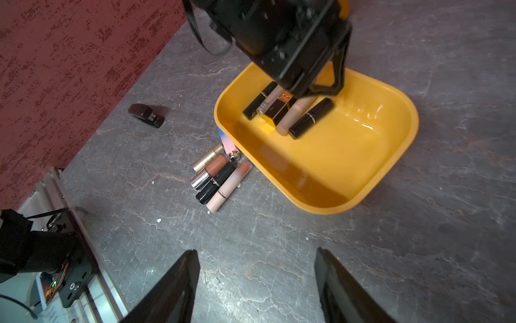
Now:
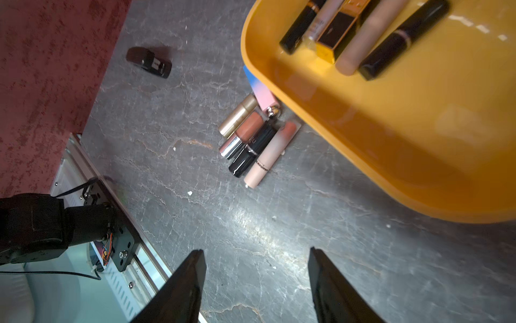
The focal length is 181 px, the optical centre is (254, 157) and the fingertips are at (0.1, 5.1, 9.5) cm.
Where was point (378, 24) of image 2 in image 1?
[299, 109]
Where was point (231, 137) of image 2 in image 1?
[201, 172]
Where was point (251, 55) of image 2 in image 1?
[221, 118]
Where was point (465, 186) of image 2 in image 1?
[346, 206]
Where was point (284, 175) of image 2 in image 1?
[238, 203]
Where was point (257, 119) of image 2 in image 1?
[222, 160]
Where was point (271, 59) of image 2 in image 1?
[236, 122]
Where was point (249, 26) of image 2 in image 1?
[220, 100]
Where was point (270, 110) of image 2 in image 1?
[232, 153]
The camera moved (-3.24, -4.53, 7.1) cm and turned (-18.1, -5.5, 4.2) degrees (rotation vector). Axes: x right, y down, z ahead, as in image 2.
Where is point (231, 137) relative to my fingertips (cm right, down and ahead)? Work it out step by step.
Match in image 1: (201, 172)
Lens distortion: small, but non-square pixels can throw off triangulation
Estimated depth ≈ 23.8 cm
Right of the camera ≈ -3.0 cm
Down from the camera ≈ -2.4 cm
From the fingertips = (right, down, depth) − fingertips = (-3.0, -2.4, 23.8) − (0.1, 5.1, 9.5) = (-3.1, -7.5, 14.3) cm
Between the fingers? no
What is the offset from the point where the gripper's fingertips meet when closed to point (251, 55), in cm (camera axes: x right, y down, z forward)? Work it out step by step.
Match in image 1: (221, 118)
Lens distortion: small
Corrected for the turn = (221, 118) rotated by (18.1, 5.5, -4.2) degrees = (230, 55)
Parallax in x = 230 − 251 = -21 px
Pixels from centre = 230 − 254 = -24 px
Depth = (focal length × move right − pixels from centre × move ahead) / parallax = (181 × (-3.24) − (-24) × 7.1) / (-21) = (-586.44 − (-170.4)) / (-21) = -416.04 / (-21) = 19.8 cm
Right of the camera ≈ -0.3 cm
Down from the camera ≈ -10.4 cm
From the fingertips = (right, down, depth) − fingertips = (-0.3, -10.4, 19.8) − (0.1, 5.1, 9.5) = (-0.4, -15.5, 10.3) cm
Between the fingers? no
